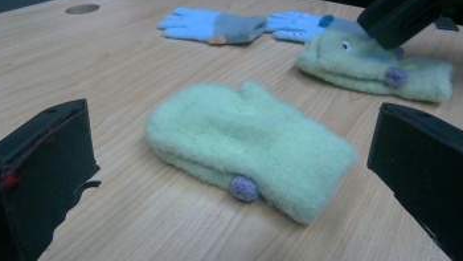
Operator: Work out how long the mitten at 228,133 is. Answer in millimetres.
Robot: 106 mm
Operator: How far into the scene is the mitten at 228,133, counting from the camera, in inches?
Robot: 6.4 in
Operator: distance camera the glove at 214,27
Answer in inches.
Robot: 12.8 in
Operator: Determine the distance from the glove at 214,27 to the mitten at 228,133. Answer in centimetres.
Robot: 19.1 cm
